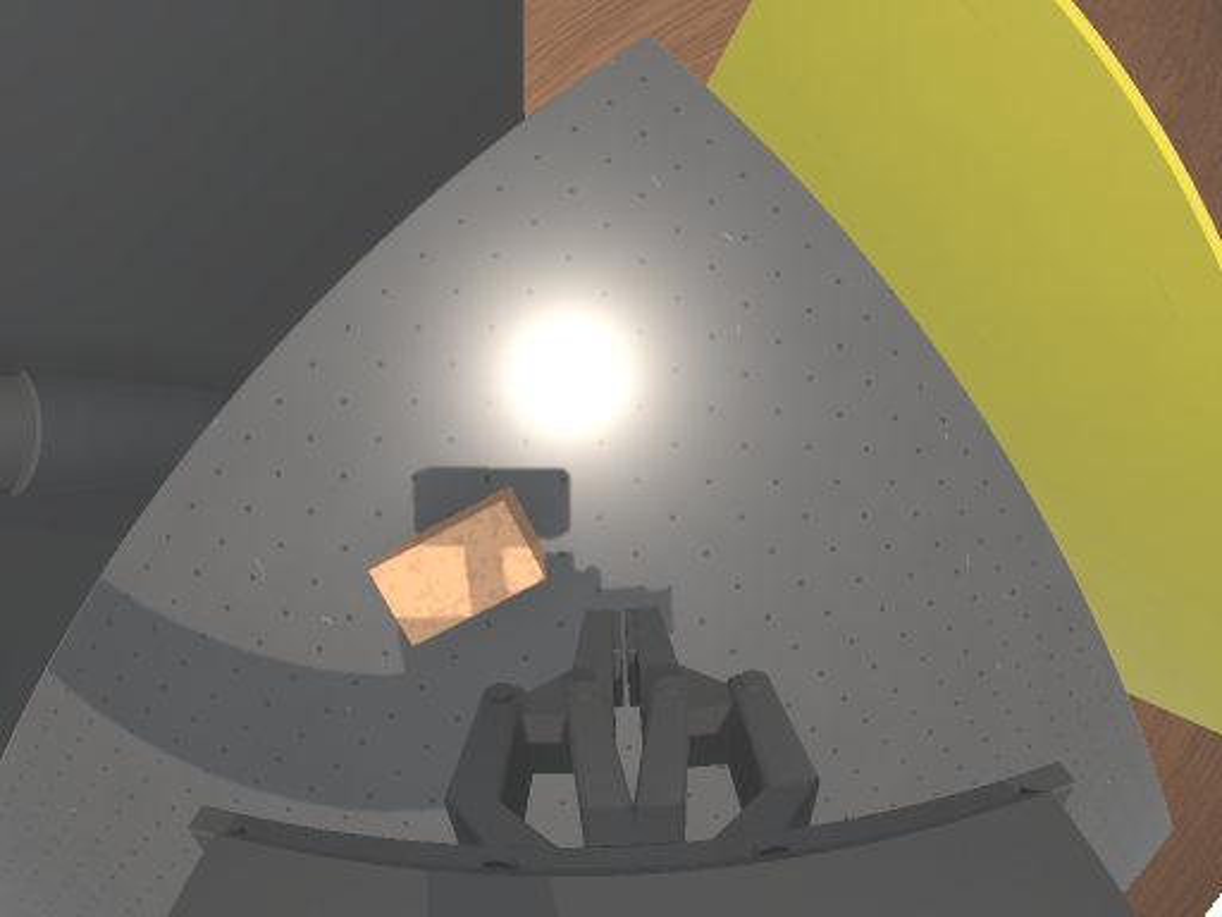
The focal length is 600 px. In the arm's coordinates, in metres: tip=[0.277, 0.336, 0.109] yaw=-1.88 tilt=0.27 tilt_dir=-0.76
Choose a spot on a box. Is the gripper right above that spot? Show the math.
Box: at (461, 567)
Where the gripper would land: (575, 522)
Offset right in the image: about -0.053 m
Offset up in the image: about -0.006 m
Image right, in the arm's axes = (cos(yaw), sin(yaw)) = (cos(-1.88), sin(-1.88)) = (-0.304, -0.953)
Image up, in the arm's axes = (-sin(yaw), cos(yaw)) = (0.953, -0.304)
Move = offset right * image right + offset up * image up = -0.053 * (-0.304, -0.953) + (-0.006) * (0.953, -0.304) = (0.010, 0.052) m
Target = tip + move = (0.277, 0.336) + (0.010, 0.052) = (0.287, 0.388) m
Length of the move = sqrt(0.010^2 + 0.052^2) = 0.053 m
Lined up (within 0.02 m)? 0.053 >= 0.02, so no
